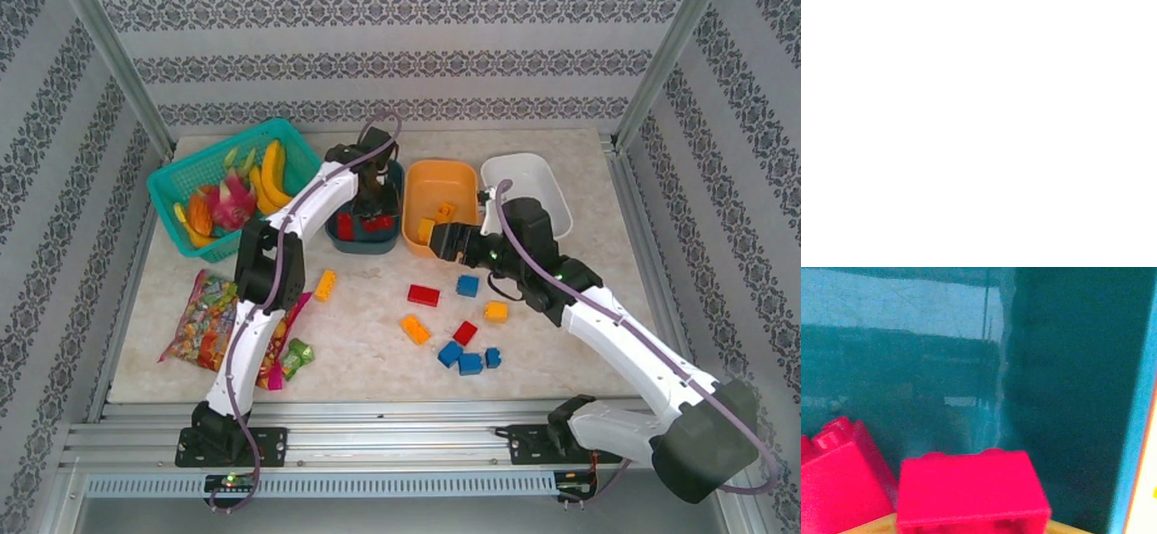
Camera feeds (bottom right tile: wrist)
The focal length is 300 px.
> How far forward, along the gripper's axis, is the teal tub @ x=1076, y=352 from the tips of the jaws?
About 2.3 centimeters.
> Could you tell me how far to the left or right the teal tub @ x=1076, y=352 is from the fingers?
About 3.3 centimeters to the right.
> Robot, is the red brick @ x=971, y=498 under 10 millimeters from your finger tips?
no
